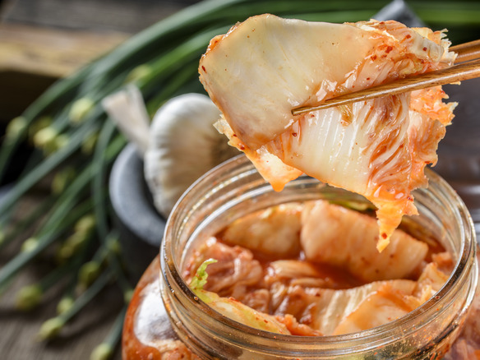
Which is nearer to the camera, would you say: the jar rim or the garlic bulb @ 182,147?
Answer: jar rim
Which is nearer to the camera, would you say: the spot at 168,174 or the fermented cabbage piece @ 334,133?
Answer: fermented cabbage piece @ 334,133
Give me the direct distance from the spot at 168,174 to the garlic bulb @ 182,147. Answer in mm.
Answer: 12
